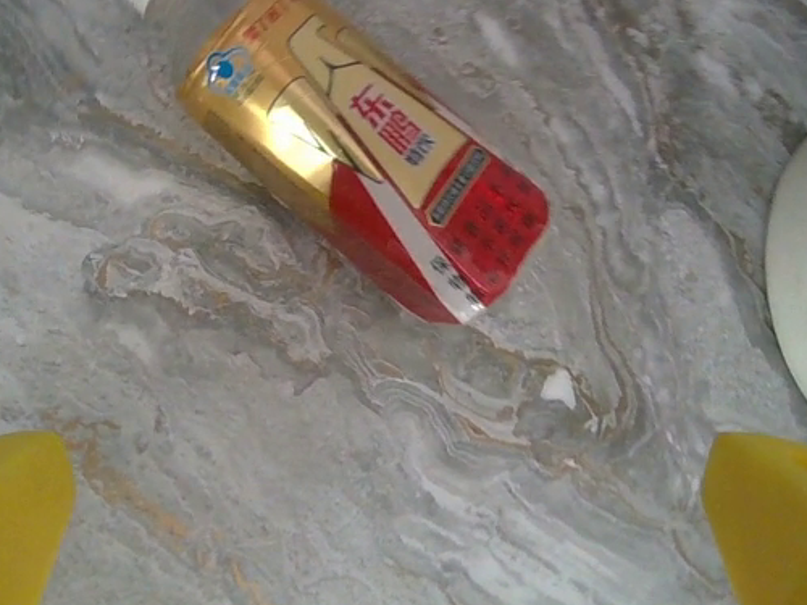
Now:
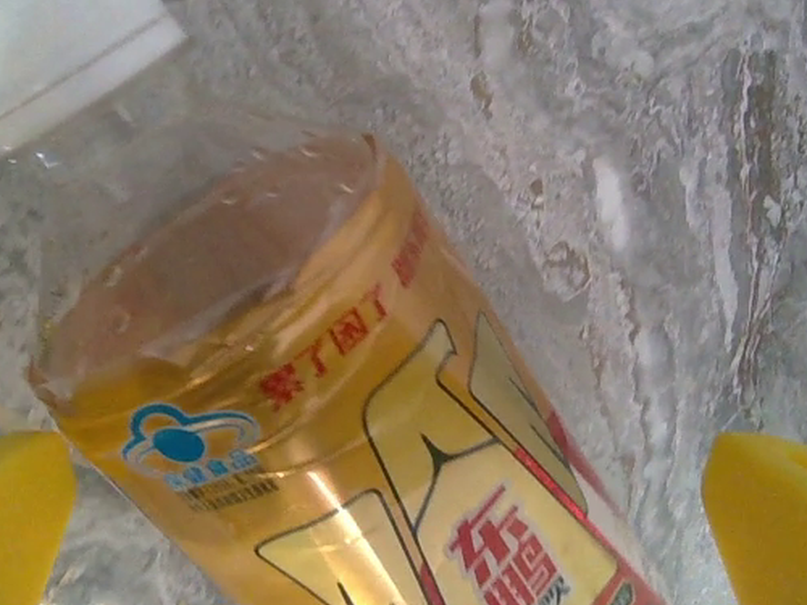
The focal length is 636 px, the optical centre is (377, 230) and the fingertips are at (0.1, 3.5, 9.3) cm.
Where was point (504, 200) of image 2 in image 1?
[418, 40]
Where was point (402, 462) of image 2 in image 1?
[312, 66]
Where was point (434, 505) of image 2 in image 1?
[335, 87]
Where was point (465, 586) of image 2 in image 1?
[365, 126]
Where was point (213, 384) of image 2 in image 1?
[226, 37]
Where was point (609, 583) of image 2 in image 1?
[463, 145]
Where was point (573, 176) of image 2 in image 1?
[462, 24]
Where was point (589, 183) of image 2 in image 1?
[476, 27]
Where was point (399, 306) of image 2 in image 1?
[292, 7]
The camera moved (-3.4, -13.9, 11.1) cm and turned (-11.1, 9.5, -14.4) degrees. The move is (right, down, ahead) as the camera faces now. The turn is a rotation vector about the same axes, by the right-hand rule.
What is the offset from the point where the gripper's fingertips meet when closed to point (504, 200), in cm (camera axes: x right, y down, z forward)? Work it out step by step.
Same point in image 1: (418, 40)
Lens distortion: small
Without the rotation = (418, 40) rotated by (11.1, -9.5, 14.4) degrees = (378, -98)
Parallax in y = -98 - 200 = -298 px
Pixels from centre = -98 - 230 = -328 px
Depth = (focal length × move down - pixels from centre × move ahead) / parallax = (636 × (-13.9) - (-328) × 11.1) / (-298) = (-8840.4 - (-3640.8)) / (-298) = -5199.6 / (-298) = 17.4 cm
Right of the camera = (x - centre x) × depth / focal length = (504 - 377) × 17.4 / 636 = 3.5 cm
Down from the camera = (y - centre y) × depth / focal length = (200 - 230) × 17.4 / 636 = -0.8 cm
Offset = (right, down, depth) - fingertips = (3.5, -0.8, 17.4) - (0.1, 3.5, 9.3) = (3.4, -4.3, 8.1) cm
Would the fingertips close on that exact spot? no
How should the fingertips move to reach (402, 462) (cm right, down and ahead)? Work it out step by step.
Same point in image 1: (312, 66)
Lens distortion: small
Without the rotation = (312, 66) rotated by (11.1, -9.5, 14.4) degrees = (259, -106)
Parallax in y = -106 - 462 = -568 px
Pixels from centre = -106 - 230 = -336 px
Depth = (focal length × move down - pixels from centre × move ahead) / parallax = (636 × (-13.9) - (-336) × 11.1) / (-568) = (-8840.4 - (-3729.6)) / (-568) = -5110.8 / (-568) = 9.0 cm
Right of the camera = (x - centre x) × depth / focal length = (402 - 377) × 9.0 / 636 = 0.4 cm
Down from the camera = (y - centre y) × depth / focal length = (462 - 230) × 9.0 / 636 = 3.3 cm
Offset = (right, down, depth) - fingertips = (0.4, 3.3, 9.0) - (0.1, 3.5, 9.3) = (0.3, -0.2, -0.3) cm
Would the fingertips close on that exact spot? yes
